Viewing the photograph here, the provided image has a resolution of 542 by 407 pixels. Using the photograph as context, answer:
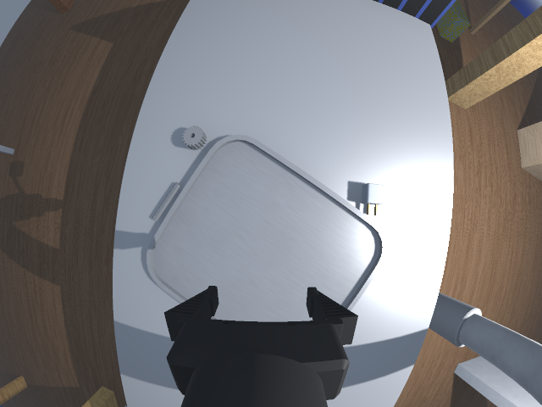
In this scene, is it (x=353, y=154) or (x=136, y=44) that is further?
(x=136, y=44)

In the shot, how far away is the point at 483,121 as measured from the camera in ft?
3.284

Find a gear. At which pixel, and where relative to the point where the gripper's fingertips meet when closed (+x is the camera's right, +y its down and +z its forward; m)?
(194,137), offset (-0.100, -0.160, 0.138)

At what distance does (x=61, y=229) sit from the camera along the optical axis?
3.005ft

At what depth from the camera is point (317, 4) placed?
1.114ft

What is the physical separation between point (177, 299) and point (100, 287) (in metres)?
1.018

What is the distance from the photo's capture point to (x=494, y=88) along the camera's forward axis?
692 millimetres

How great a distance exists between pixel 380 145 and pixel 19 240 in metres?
2.091

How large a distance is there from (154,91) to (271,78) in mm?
199

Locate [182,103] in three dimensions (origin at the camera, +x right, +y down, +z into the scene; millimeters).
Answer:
(-141, -158, 322)

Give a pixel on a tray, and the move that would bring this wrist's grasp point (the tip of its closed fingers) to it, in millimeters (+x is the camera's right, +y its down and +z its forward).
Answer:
(262,237), offset (-5, -22, 151)

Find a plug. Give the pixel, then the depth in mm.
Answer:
(373, 196), 296 mm

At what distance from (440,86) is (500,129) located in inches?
59.77

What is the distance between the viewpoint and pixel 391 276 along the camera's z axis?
0.314 metres

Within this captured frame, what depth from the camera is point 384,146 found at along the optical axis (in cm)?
32.4

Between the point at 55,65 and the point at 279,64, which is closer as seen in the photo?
the point at 279,64

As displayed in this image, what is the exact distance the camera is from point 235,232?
1.017 ft

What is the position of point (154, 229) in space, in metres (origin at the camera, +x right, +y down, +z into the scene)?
(-0.174, 0.039, 0.311)

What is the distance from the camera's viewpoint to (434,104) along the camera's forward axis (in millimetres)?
332

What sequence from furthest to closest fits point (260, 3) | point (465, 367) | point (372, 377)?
point (465, 367), point (260, 3), point (372, 377)
